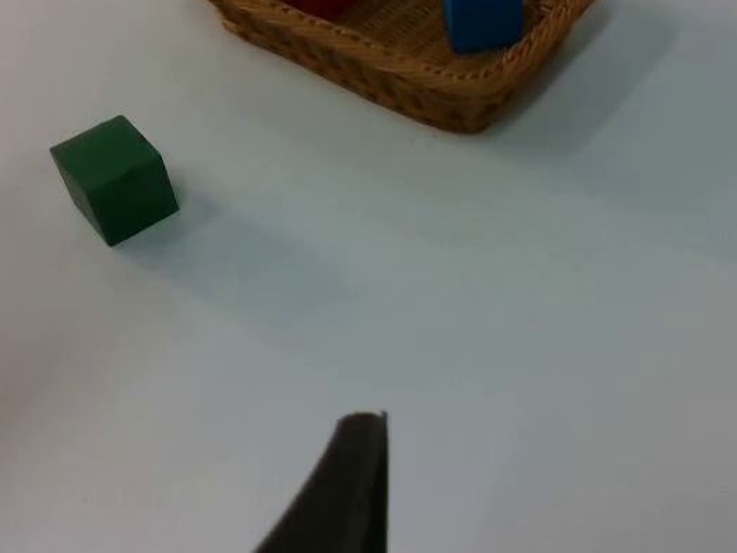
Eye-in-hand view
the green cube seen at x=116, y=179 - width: 6.1 cm.
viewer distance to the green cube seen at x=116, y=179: 49.4 cm.
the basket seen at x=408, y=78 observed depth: 53.0 cm.
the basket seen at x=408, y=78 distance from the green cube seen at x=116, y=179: 18.5 cm.
